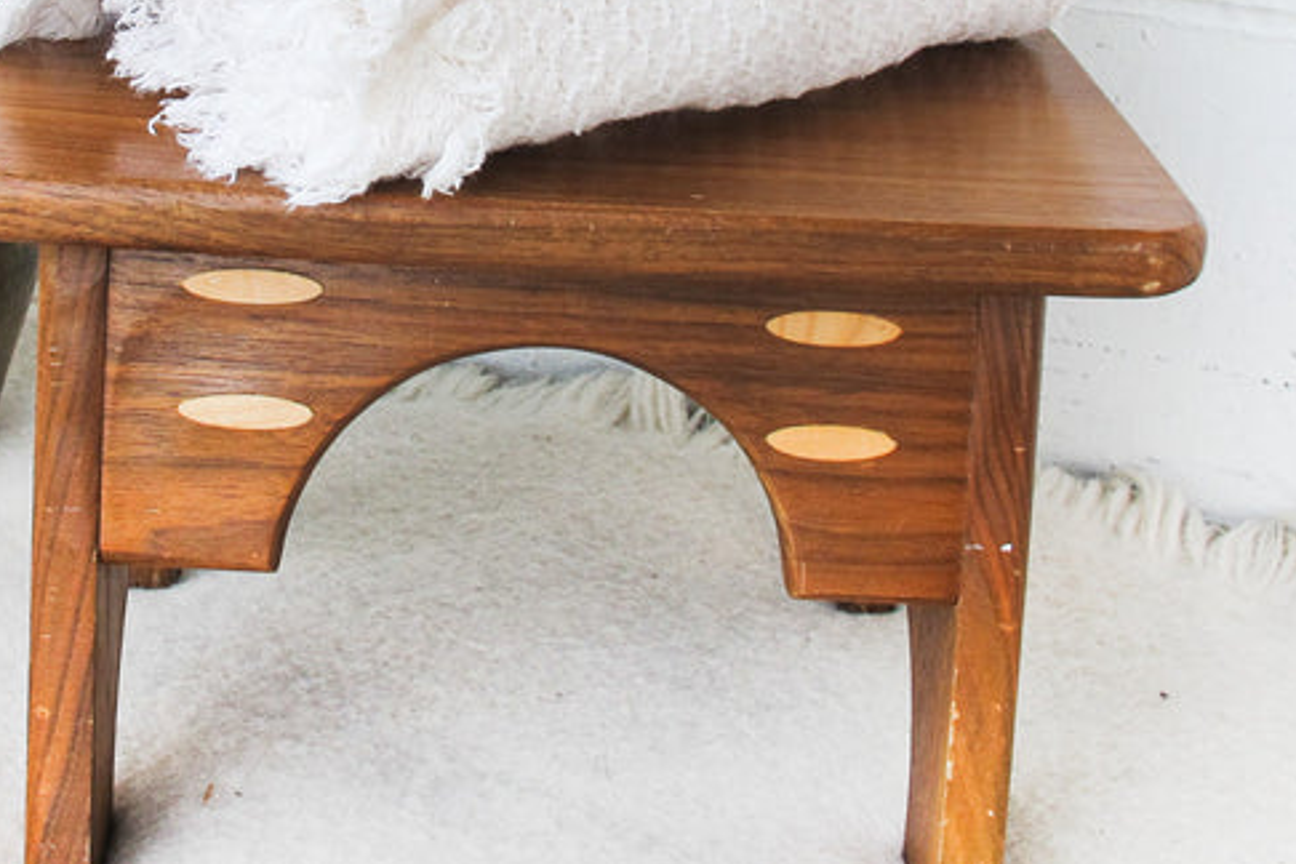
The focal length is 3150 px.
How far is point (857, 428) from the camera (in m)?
0.892
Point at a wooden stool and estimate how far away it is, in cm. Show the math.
Location: (566, 249)
Endpoints: (49, 364), (1193, 276)
Apparent size = √((1193 - 49)² + (364 - 276)²) = 1147 px
Actual size ≈ 32.5 cm
Distance = focal length × actual size / apparent size = 3150 × 32.5 / 1147 = 89.3 cm
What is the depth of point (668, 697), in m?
1.022
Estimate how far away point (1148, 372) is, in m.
1.177
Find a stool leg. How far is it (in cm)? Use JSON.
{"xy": [972, 652], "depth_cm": 90.0}
